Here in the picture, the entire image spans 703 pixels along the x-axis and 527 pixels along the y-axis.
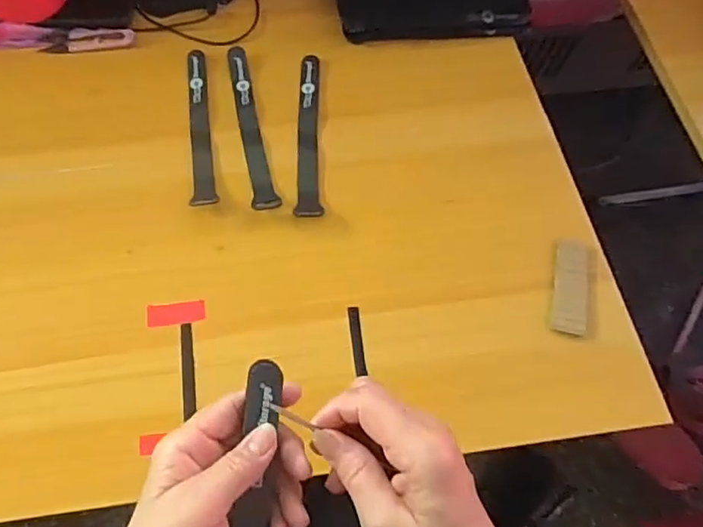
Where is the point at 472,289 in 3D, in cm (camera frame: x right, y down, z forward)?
(10.0, 2.2, 50.6)

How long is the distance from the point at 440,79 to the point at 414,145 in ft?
0.285

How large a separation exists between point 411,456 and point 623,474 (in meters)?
0.887

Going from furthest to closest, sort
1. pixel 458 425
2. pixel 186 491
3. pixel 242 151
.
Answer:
pixel 242 151, pixel 458 425, pixel 186 491

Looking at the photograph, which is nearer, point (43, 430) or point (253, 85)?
point (43, 430)

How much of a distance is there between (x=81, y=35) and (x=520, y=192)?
47.5 cm

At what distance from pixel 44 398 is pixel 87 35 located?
1.245 ft

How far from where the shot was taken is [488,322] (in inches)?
19.70

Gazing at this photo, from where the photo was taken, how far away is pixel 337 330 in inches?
18.76

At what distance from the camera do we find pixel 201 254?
1.585 feet

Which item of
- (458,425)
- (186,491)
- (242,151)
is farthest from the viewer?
(242,151)

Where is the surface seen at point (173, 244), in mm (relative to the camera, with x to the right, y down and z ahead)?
(-158, -17, 484)

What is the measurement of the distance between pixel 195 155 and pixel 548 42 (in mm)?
834

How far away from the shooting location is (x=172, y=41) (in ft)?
1.880

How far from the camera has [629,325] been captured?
50.9 cm

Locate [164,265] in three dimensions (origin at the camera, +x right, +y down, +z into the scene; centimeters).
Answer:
(-16.3, 0.1, 47.6)

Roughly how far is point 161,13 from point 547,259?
0.468m

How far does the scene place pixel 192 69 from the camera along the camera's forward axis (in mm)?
562

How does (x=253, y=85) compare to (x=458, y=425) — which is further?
(x=253, y=85)

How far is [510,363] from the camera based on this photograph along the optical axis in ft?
1.618

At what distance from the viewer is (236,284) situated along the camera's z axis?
477mm

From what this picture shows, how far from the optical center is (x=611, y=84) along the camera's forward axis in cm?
106.0

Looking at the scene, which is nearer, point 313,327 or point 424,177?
point 313,327
